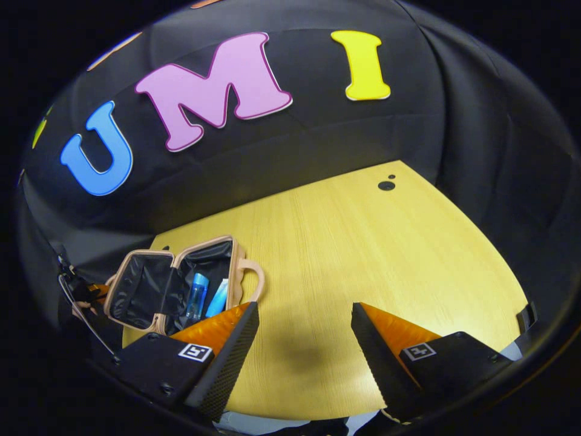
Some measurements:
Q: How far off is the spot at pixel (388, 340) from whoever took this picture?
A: approximately 75mm
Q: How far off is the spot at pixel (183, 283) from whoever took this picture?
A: approximately 470mm
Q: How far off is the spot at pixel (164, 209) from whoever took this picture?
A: approximately 619mm
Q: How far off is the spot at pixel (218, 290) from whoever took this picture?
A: approximately 424mm
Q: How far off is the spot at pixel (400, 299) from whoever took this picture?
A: approximately 299mm
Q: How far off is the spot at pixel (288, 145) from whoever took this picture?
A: approximately 541mm
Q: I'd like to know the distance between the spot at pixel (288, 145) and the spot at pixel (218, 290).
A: approximately 500mm
